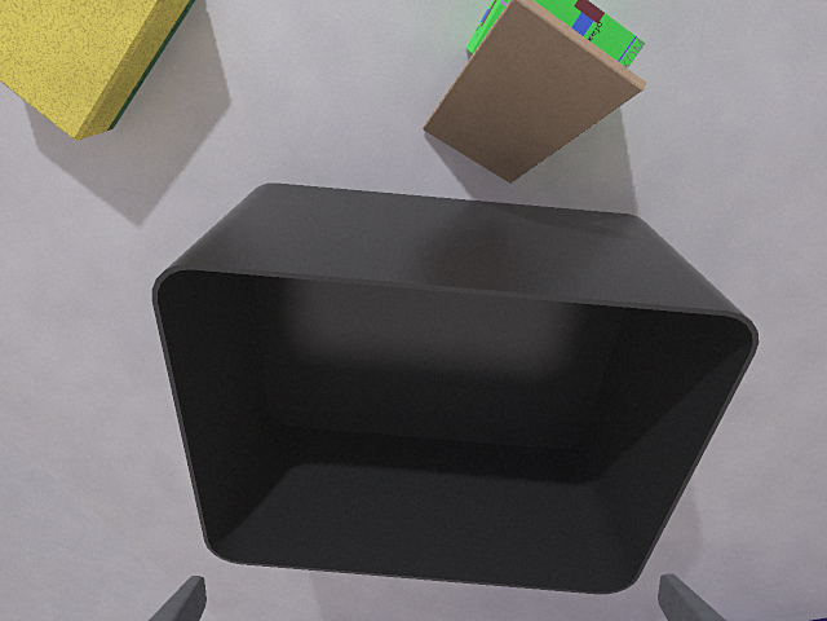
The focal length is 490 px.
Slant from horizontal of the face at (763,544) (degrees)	0
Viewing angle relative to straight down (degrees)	30
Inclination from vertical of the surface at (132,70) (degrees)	0
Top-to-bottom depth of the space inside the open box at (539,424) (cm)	11.9
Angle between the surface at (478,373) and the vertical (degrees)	90
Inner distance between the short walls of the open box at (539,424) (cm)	25.6
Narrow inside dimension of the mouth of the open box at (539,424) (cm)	19.9
